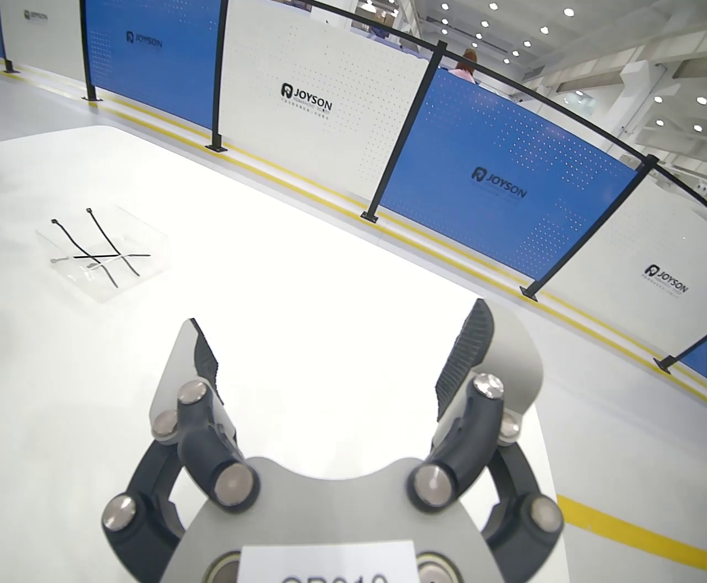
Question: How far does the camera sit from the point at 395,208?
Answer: about 72.2 in

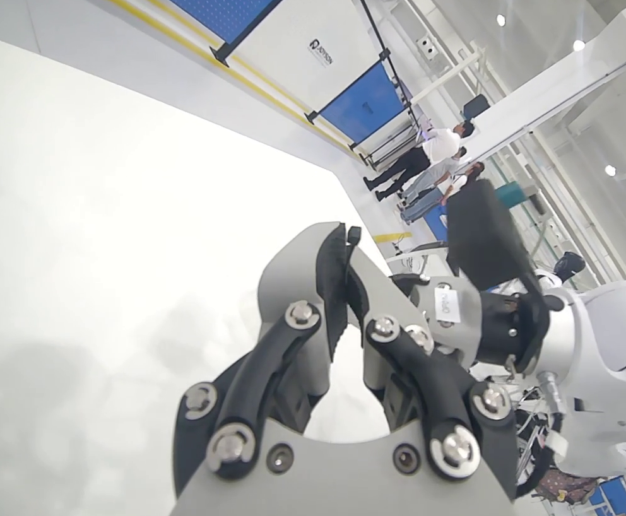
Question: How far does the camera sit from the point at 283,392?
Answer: about 3.2 in

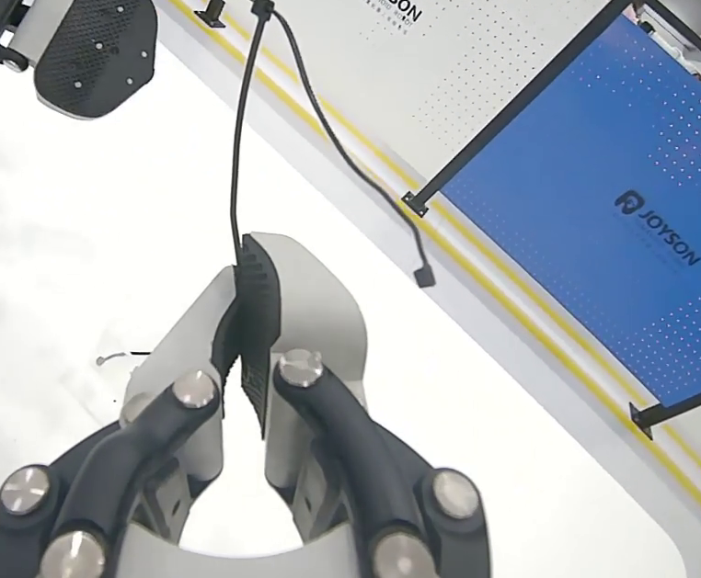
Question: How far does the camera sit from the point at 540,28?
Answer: about 58.9 in

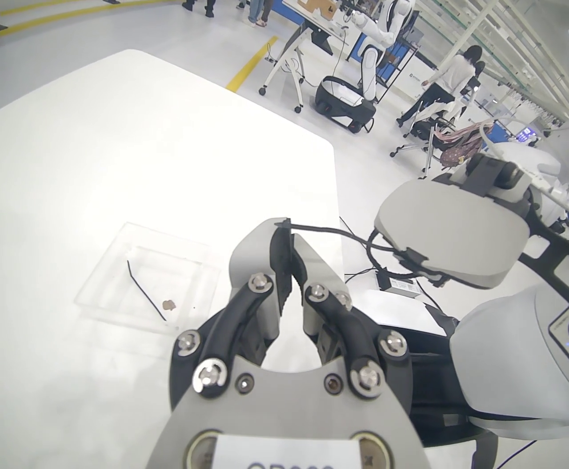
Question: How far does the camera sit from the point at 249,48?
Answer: about 107.7 in

